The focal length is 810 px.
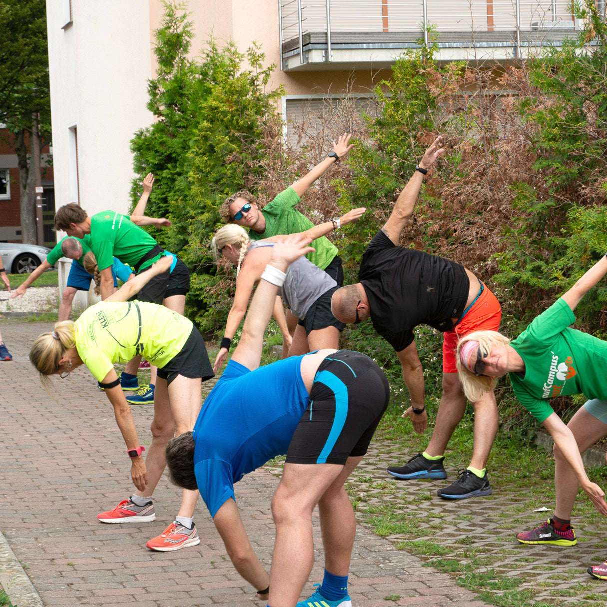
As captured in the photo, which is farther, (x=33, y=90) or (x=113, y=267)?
(x=33, y=90)

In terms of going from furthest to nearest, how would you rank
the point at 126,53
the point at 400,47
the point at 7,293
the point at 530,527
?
the point at 7,293, the point at 126,53, the point at 400,47, the point at 530,527

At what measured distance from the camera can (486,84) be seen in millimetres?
8492

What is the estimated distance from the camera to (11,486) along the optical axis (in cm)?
624

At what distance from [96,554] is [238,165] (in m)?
7.82

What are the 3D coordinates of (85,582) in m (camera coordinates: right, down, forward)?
(-1.17, 1.50, 4.38)

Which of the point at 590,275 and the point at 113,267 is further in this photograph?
the point at 113,267

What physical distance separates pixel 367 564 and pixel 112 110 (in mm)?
15710

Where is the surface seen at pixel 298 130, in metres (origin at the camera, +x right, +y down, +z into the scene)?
(-0.07, -2.36, 11.06)

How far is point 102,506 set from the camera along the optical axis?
570cm

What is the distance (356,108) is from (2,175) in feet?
133

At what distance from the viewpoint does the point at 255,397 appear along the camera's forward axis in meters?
3.22

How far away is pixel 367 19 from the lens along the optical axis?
1548 cm

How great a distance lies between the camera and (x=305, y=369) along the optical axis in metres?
3.29

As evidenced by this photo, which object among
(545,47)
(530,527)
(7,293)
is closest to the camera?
(530,527)

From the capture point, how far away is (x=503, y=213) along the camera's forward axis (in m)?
6.95

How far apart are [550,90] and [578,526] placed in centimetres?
318

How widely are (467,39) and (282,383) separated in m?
13.5

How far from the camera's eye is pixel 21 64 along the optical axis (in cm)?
3166

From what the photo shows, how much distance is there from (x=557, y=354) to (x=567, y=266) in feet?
5.85

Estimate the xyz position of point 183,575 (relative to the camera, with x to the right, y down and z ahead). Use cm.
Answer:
(-66, 149, 446)

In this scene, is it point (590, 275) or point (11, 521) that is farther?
point (11, 521)

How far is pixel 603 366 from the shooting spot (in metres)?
4.11
